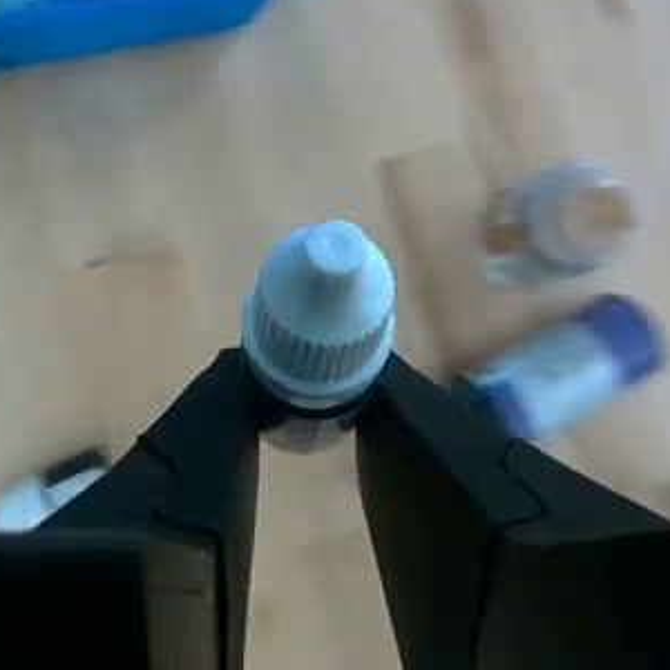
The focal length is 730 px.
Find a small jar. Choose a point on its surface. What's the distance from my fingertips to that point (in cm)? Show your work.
Where the fingertips would meet: at (320, 390), depth ≈ 10.9 cm
Small jar: at (559, 224), depth ≈ 24.0 cm
Ahead = object depth - fingertip depth = 24.0 - 10.9 = 13.1 cm
Right of the fingertips ≈ 9.2 cm
Down from the fingertips ≈ -3.3 cm
Distance = sqrt(ahead^2 + right^2 + down^2) = sqrt(13.1^2 + 9.2^2 + (-3.3)^2) = 16.3 cm
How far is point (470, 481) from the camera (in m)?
0.066
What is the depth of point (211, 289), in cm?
28.3
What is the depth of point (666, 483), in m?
0.286
